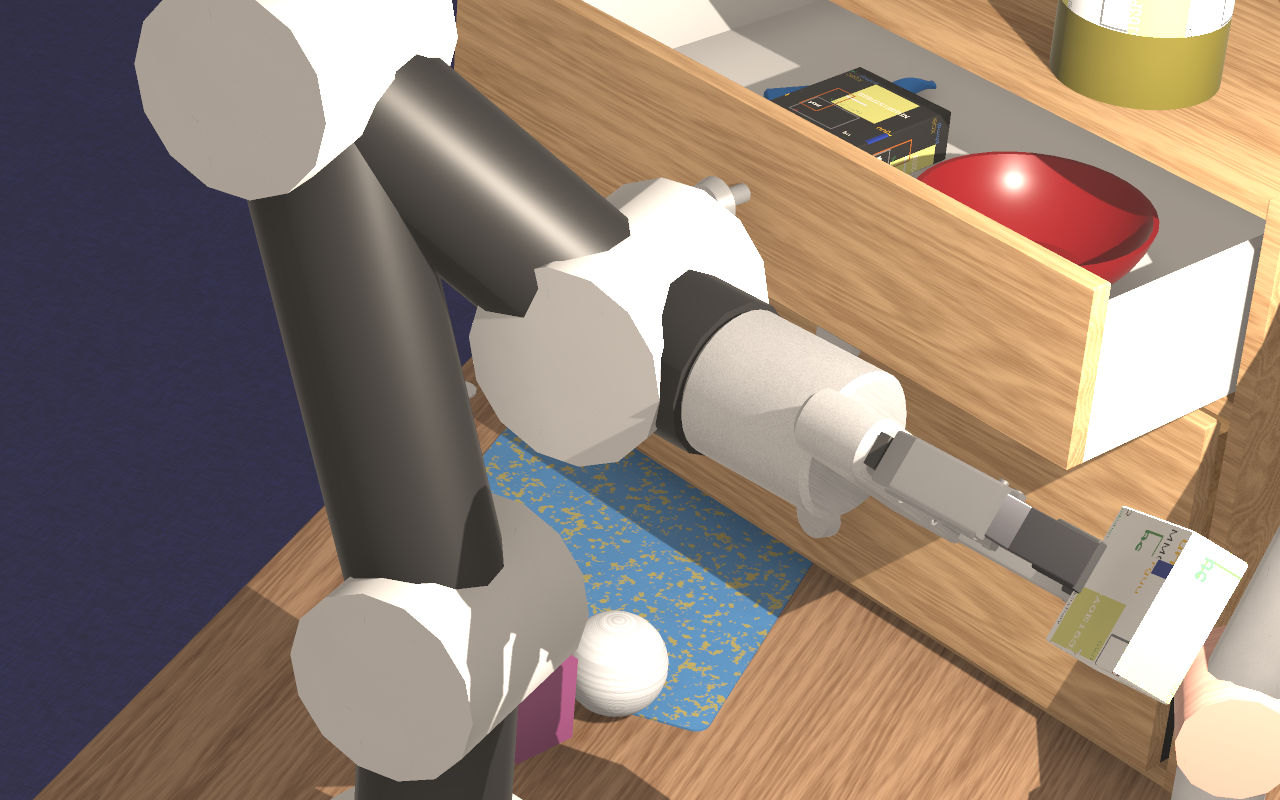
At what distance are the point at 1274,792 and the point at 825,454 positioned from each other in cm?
50.2

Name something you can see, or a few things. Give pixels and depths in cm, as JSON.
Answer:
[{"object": "ball", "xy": [619, 664], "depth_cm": 188.3}]

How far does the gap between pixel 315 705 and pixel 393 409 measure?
160mm

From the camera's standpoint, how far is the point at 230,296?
11.774 feet

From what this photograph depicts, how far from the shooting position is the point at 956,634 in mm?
1967

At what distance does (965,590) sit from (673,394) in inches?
16.07

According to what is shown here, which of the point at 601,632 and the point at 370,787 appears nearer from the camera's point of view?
the point at 370,787

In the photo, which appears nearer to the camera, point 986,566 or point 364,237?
point 364,237

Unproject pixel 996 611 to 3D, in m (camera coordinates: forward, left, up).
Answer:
(1.937, -0.193, -0.115)

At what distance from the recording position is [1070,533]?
1458mm

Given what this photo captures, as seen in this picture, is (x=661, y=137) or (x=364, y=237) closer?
(x=364, y=237)

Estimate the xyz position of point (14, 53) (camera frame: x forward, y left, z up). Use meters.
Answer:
(4.028, 0.705, 0.391)

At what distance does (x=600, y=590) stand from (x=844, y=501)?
456mm

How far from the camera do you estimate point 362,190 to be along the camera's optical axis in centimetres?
157.2

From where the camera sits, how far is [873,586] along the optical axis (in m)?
2.008

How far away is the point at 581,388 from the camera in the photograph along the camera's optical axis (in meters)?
1.616

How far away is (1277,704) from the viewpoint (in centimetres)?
164.8

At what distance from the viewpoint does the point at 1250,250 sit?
1740 mm
